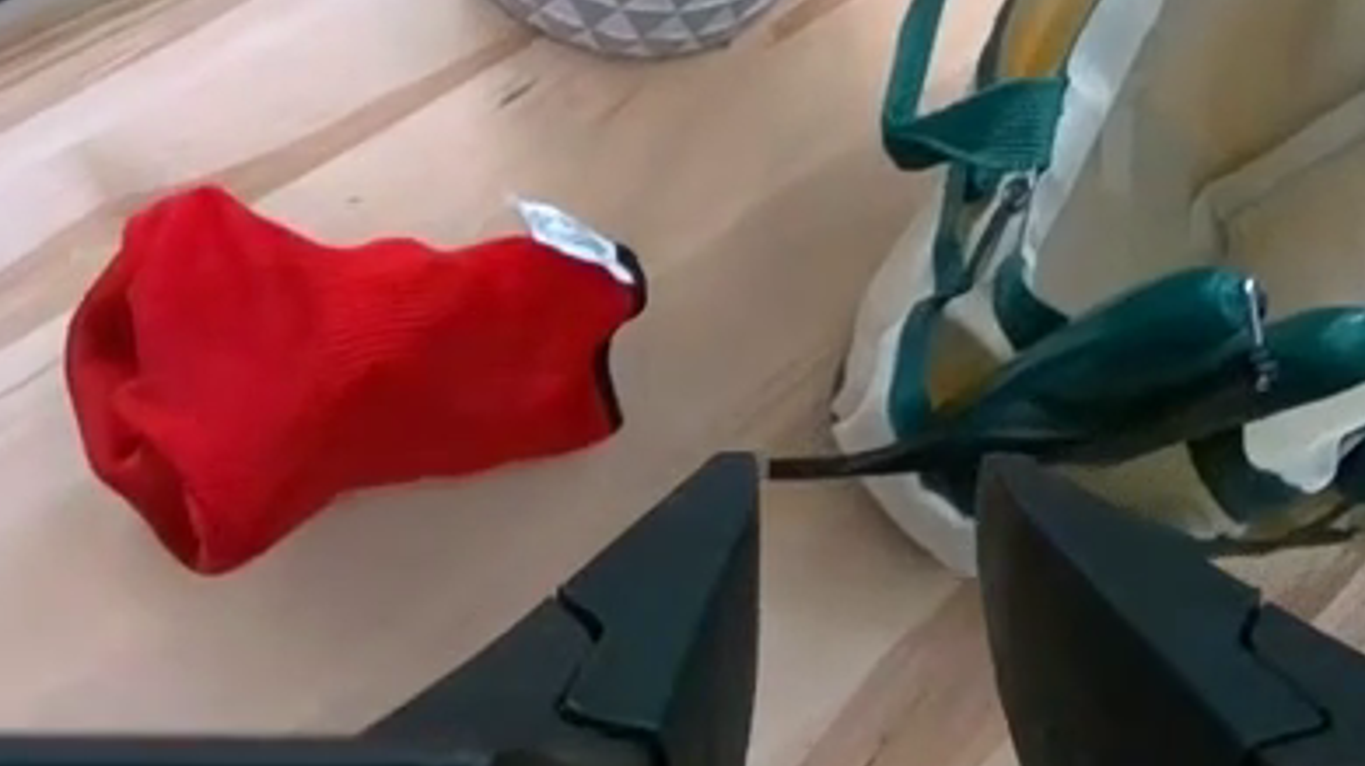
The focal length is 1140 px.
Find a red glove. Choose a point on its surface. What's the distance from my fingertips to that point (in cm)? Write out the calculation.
Where the fingertips would meet: pixel (868, 522), depth ~ 11.0 cm
Red glove: pixel (292, 369), depth ~ 26.5 cm
Ahead = object depth - fingertip depth = 26.5 - 11.0 = 15.5 cm
Right of the fingertips ~ -12.1 cm
Down from the fingertips ~ -0.9 cm
Distance = sqrt(ahead**2 + right**2 + down**2) = sqrt(15.5**2 + (-12.1)**2 + (-0.9)**2) = 19.7 cm
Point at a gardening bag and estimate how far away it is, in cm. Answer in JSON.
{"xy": [1289, 222], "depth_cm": 35.1}
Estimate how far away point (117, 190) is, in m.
0.33
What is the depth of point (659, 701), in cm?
6.2
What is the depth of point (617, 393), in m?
0.35
